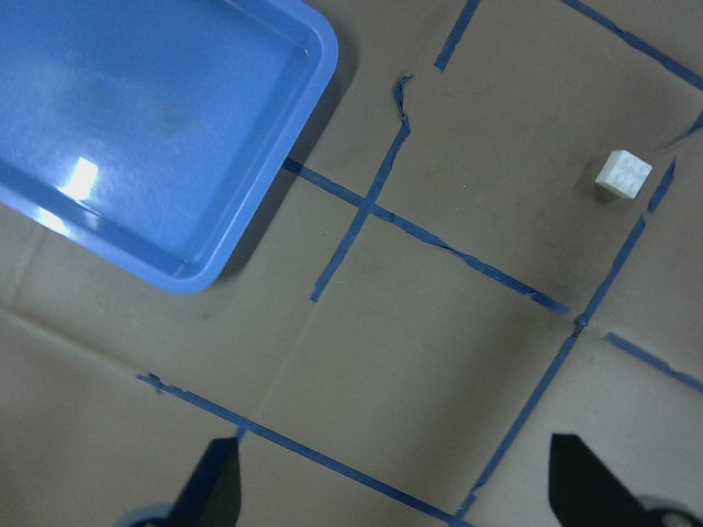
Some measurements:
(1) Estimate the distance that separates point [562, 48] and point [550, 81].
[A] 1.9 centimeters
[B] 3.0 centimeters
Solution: [B]
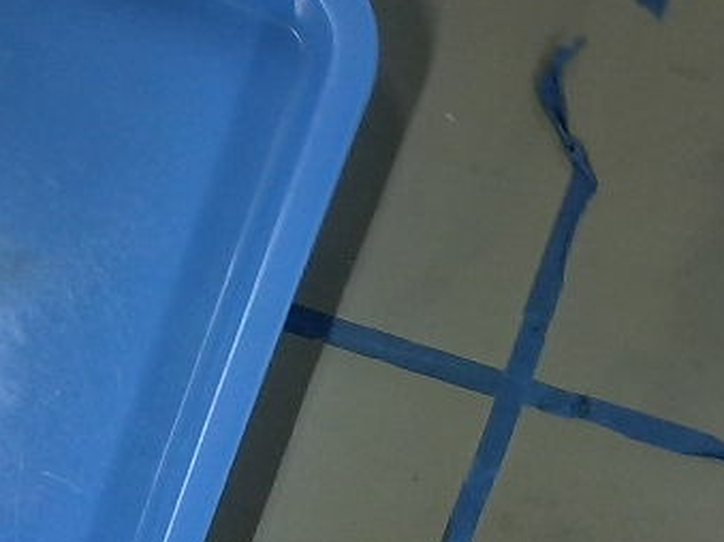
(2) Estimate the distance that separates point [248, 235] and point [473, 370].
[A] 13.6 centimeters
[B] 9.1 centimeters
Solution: [B]
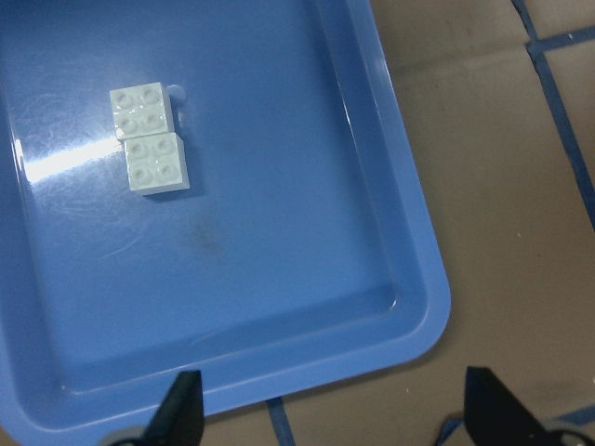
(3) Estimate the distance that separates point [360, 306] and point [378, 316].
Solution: 1.3 centimeters
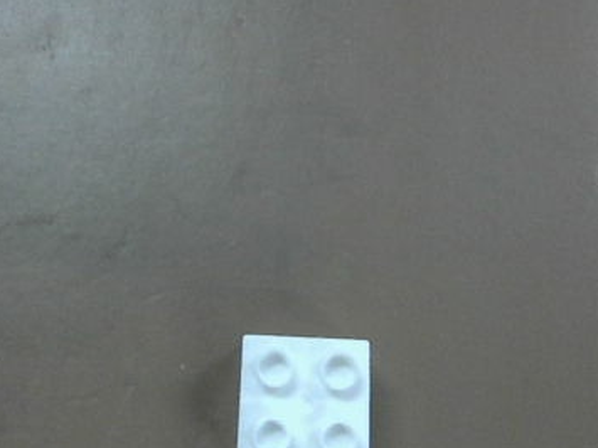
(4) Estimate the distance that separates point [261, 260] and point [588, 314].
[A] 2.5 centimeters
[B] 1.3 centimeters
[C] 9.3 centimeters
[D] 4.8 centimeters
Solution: [C]
